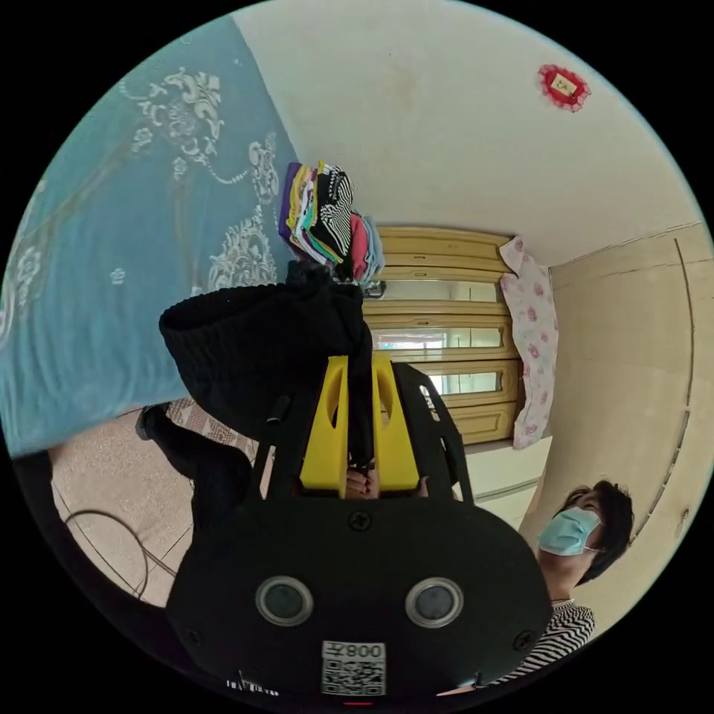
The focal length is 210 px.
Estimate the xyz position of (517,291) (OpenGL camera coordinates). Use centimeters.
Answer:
(133.1, 62.4, -142.7)

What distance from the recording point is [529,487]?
1.65 meters

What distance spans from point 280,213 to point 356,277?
28.45 inches

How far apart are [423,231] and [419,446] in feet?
6.00

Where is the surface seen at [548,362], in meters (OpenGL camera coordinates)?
(1.725, 0.018, -1.466)

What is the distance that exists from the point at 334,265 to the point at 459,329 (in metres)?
1.08

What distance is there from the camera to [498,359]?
60.74 inches

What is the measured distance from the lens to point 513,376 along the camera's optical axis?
1548 millimetres

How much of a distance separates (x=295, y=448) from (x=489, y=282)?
1903 mm

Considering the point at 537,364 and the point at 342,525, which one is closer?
the point at 342,525

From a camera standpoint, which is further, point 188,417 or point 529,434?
point 529,434

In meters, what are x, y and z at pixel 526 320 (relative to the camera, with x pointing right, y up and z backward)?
(1.404, 0.370, -1.432)

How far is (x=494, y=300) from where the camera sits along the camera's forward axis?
1.51 m

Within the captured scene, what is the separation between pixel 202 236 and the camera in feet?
1.01

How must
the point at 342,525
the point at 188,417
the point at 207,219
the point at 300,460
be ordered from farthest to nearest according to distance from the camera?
the point at 188,417, the point at 207,219, the point at 300,460, the point at 342,525

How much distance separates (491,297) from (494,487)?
184.5 cm

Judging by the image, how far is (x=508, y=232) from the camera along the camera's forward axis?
4.265 feet

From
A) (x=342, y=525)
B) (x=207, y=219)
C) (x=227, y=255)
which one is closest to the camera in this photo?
(x=342, y=525)

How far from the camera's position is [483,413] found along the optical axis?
5.254ft

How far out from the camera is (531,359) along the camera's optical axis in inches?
56.31

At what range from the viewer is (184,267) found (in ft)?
0.92

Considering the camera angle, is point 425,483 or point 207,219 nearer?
point 425,483

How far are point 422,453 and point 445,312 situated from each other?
5.409 ft
